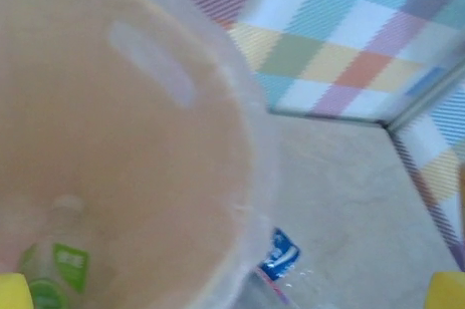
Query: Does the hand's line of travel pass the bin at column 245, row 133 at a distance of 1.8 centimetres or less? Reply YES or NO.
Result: NO
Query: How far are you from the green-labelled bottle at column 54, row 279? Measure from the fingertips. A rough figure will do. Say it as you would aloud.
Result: thirty-three centimetres
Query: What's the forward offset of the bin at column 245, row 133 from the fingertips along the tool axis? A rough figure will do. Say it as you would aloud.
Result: fifteen centimetres
